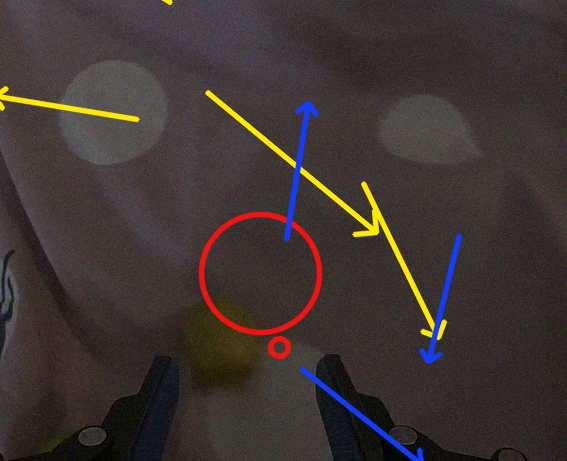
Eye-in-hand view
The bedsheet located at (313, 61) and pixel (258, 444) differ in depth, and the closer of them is pixel (258, 444).
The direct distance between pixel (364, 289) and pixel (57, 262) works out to 16.5 cm.
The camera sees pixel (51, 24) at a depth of 18.8 cm.
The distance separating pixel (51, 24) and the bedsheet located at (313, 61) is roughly 17.3 cm.
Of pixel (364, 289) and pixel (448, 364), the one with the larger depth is pixel (364, 289).
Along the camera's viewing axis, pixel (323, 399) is 10.5 cm out.
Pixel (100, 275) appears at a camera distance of 18.8 cm.
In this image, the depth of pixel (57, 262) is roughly 18.3 cm.
